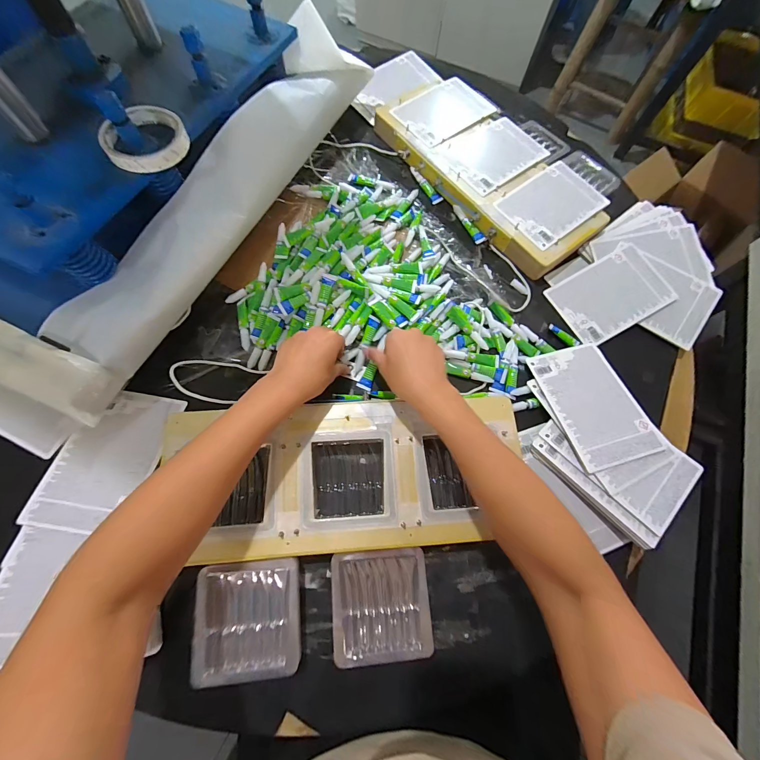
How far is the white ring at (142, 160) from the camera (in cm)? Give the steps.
Edge pixels: (97, 139), (190, 139)
Real size ≈ 10.7 cm
Size in the image = 190 - 97 = 93 px
Focal length ≈ 330 px
Depth = focal length × real size / size in the image = 330 × 10.7 / 93 = 38.0 cm
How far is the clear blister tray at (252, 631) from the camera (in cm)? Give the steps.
Edge pixels: (244, 562), (244, 683)
Real size ≈ 12.5 cm
Size in the image = 683 - 562 = 121 px
Depth = focal length × real size / size in the image = 330 × 12.5 / 121 = 34.1 cm
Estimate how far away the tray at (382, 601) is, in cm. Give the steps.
Edge pixels: (382, 550), (382, 664)
Real size ≈ 12.4 cm
Size in the image = 664 - 550 = 114 px
Depth = focal length × real size / size in the image = 330 × 12.4 / 114 = 35.9 cm
